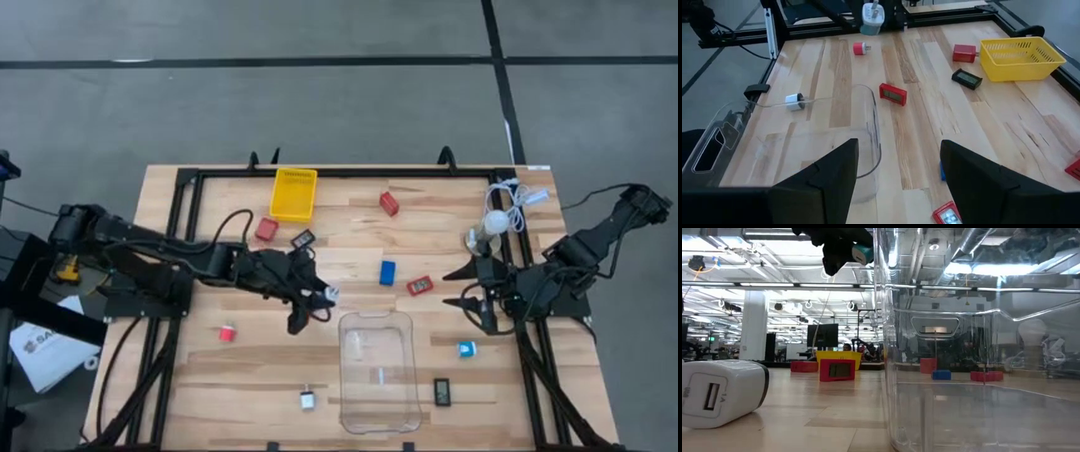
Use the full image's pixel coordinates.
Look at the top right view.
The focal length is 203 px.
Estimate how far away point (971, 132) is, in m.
0.397
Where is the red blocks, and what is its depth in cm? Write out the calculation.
Location: (893, 93)
Edges: (879, 89), (906, 99)
Apparent size = sqrt((906 - 879)^2 + (99 - 89)^2) = 29 px
Physical size: about 6.5 cm
Distance = focal length * physical size / apparent size = 203 * 6.5 / 29 = 45.5 cm
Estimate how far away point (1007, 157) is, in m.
0.356
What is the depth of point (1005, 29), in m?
0.642
